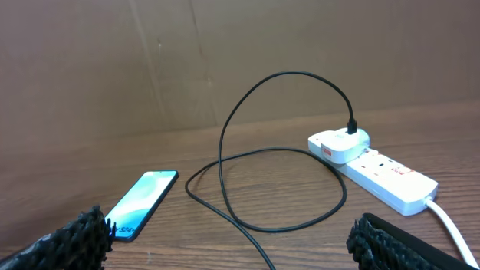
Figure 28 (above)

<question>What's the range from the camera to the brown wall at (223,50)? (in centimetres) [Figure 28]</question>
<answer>56.8</answer>
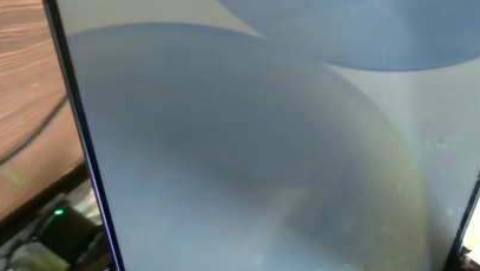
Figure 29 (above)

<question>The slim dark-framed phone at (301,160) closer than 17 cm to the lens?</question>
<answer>Yes.</answer>
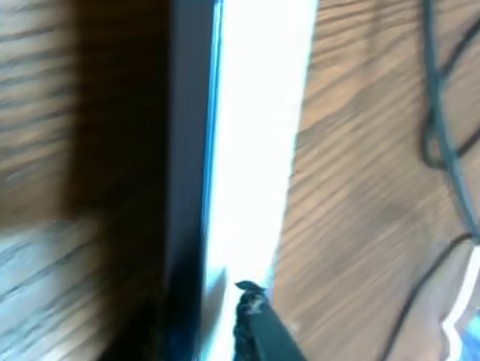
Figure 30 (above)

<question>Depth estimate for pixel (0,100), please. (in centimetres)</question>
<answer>7.8</answer>
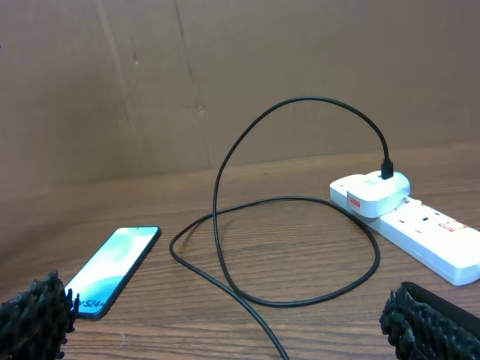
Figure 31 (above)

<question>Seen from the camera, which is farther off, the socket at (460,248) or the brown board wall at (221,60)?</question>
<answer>brown board wall</answer>
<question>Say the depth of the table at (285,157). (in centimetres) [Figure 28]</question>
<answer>46.3</answer>
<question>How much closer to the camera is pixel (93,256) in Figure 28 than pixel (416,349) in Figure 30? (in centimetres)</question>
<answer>41.3</answer>
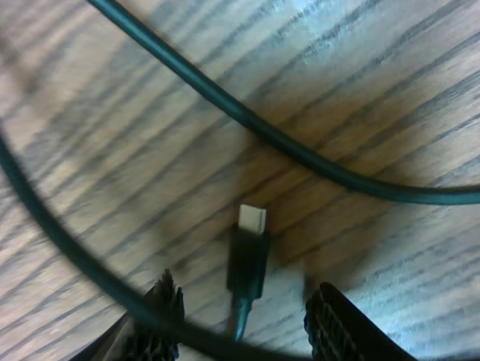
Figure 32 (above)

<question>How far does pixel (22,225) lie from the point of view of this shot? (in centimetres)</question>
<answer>11.5</answer>
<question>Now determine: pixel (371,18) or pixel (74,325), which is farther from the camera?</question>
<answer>pixel (74,325)</answer>
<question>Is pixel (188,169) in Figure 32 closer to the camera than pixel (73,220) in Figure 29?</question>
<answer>Yes.</answer>
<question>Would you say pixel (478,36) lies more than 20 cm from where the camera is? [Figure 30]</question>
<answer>Yes.</answer>
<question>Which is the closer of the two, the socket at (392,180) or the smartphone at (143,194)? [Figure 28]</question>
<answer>socket</answer>
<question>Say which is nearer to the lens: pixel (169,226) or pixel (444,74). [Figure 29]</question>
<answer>pixel (444,74)</answer>
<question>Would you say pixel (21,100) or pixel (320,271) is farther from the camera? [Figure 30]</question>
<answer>pixel (320,271)</answer>
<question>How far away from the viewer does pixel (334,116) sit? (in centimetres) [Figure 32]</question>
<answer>8.8</answer>
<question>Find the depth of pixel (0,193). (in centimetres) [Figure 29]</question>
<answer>44.7</answer>
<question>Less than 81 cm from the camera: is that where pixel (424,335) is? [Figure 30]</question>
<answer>Yes.</answer>
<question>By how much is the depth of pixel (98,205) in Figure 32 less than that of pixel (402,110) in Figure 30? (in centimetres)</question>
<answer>10.8</answer>
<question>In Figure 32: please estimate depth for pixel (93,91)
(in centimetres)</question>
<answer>9.9</answer>
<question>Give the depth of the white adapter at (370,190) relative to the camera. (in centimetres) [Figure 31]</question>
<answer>37.1</answer>
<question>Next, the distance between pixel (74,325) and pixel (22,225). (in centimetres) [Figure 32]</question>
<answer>4.1</answer>
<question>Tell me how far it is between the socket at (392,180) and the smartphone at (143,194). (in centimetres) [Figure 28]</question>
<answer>37.7</answer>
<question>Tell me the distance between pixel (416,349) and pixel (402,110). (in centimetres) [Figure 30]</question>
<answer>36.4</answer>
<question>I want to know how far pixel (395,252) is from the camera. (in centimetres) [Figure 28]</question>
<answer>7.4</answer>
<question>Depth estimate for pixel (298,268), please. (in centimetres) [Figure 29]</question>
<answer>8.4</answer>
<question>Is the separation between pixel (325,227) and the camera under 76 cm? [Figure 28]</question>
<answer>Yes.</answer>
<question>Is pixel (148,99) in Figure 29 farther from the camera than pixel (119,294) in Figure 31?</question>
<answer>No.</answer>
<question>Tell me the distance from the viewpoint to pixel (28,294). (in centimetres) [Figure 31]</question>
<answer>7.8</answer>
